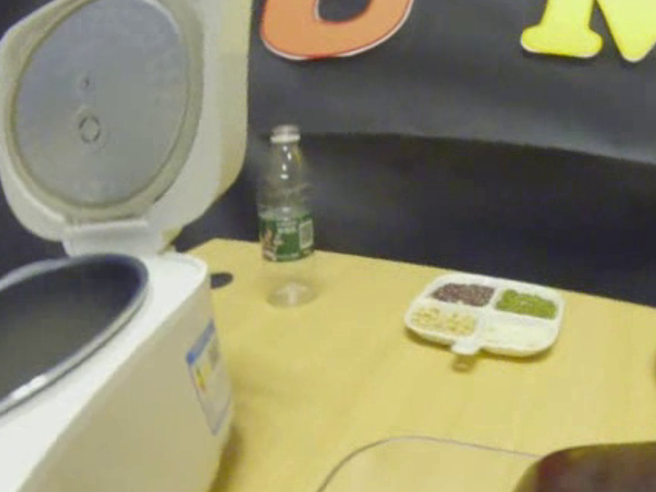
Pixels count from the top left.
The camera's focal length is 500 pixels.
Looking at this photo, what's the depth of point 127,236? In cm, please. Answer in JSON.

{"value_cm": 33.2}

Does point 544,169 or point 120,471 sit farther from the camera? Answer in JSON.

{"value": "point 544,169"}

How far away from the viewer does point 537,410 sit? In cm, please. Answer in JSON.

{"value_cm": 34.2}

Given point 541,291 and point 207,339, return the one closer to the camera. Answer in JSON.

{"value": "point 207,339"}

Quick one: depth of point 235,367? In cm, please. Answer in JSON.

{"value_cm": 45.4}

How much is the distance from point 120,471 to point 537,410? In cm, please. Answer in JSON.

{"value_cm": 31.1}

